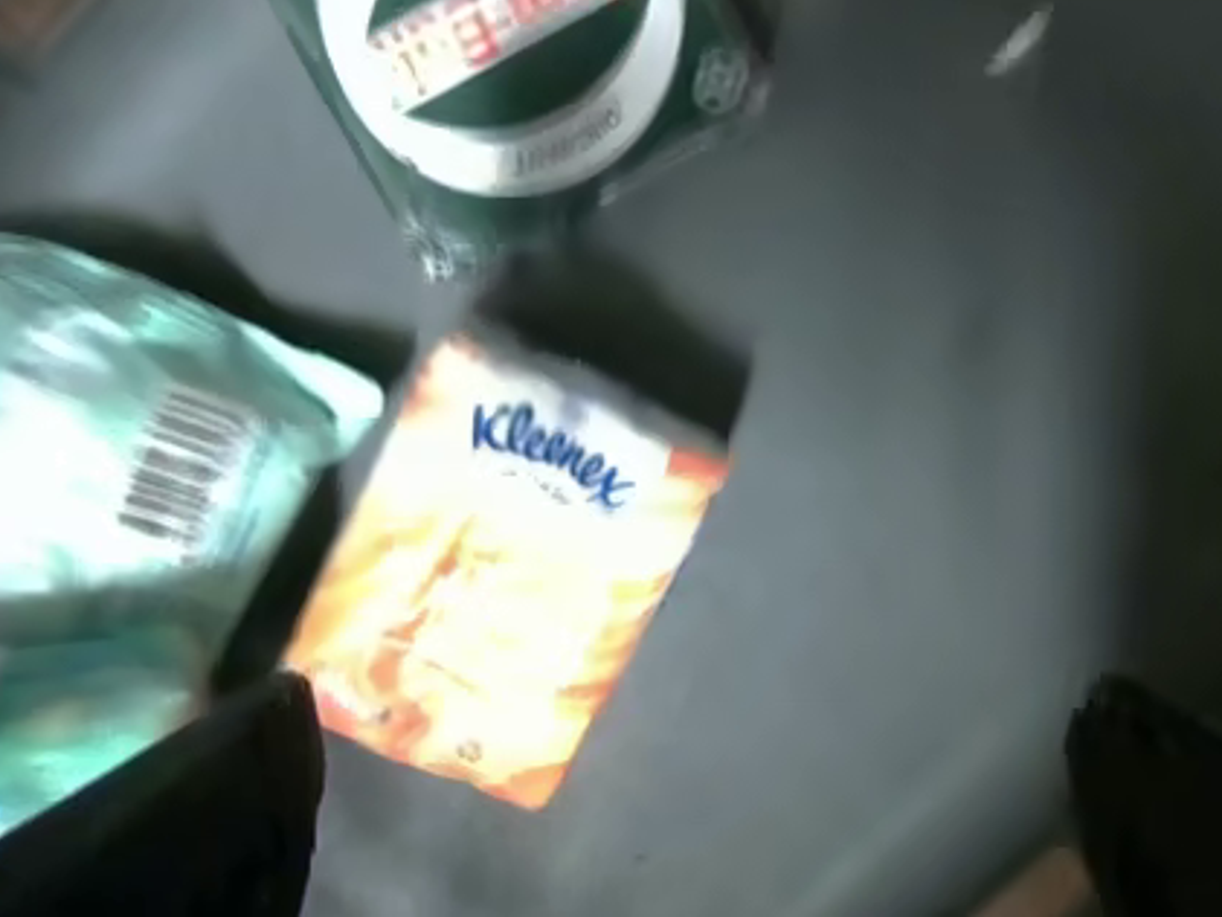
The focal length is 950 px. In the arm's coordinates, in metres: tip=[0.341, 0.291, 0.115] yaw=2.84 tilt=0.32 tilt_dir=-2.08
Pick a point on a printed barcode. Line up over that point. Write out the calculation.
Printed barcode: at (184, 462)
Where the gripper would land: (658, 546)
Gap right in the picture ≈ -0.078 m
Gap up in the picture ≈ 0.014 m
Picture right, in the arm's axes = (cos(yaw), sin(yaw)) = (cos(2.84), sin(2.84)) = (-0.955, 0.297)
Picture up, in the arm's axes = (-sin(yaw), cos(yaw)) = (-0.297, -0.955)
Move = gap right × picture right + gap up × picture up = -0.078 × (-0.955, 0.297) + 0.014 × (-0.297, -0.955) = (0.070, -0.037) m
Goal = tip + move = (0.341, 0.291) + (0.070, -0.037) = (0.411, 0.254) m
Distance to move = √(0.070² + (-0.037)²) = 0.079 m
Lined up to begin with (within 0.02 m)? 0.079 ≥ 0.02, so no
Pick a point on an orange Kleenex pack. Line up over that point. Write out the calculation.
Orange Kleenex pack: at (512, 570)
Where the gripper would land: (658, 546)
Gap right in the picture ≈ -0.024 m
Gap up in the picture ≈ -0.004 m
Picture right, in the arm's axes = (cos(yaw), sin(yaw)) = (cos(2.84), sin(2.84)) = (-0.955, 0.297)
Picture up, in the arm's axes = (-sin(yaw), cos(yaw)) = (-0.297, -0.955)
Move = gap right × picture right + gap up × picture up = -0.024 × (-0.955, 0.297) + (-0.004) × (-0.297, -0.955) = (0.024, -0.003) m
Goal = tip + move = (0.341, 0.291) + (0.024, -0.003) = (0.365, 0.288) m
Distance to move = √(0.024² + (-0.003)²) = 0.024 m
Lined up to begin with (within 0.02 m)? 0.024 ≥ 0.02, so no
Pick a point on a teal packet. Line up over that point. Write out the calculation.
Teal packet: at (30, 494)
Where the gripper would land: (658, 546)
Gap right in the picture ≈ -0.099 m
Gap up in the picture ≈ 0.009 m
Picture right, in the arm's axes = (cos(yaw), sin(yaw)) = (cos(2.84), sin(2.84)) = (-0.955, 0.297)
Picture up, in the arm's axes = (-sin(yaw), cos(yaw)) = (-0.297, -0.955)
Move = gap right × picture right + gap up × picture up = -0.099 × (-0.955, 0.297) + 0.009 × (-0.297, -0.955) = (0.092, -0.038) m
Goal = tip + move = (0.341, 0.291) + (0.092, -0.038) = (0.433, 0.253) m
Distance to move = √(0.092² + (-0.038)²) = 0.100 m
Lined up to begin with (within 0.02 m)? 0.100 ≥ 0.02, so no
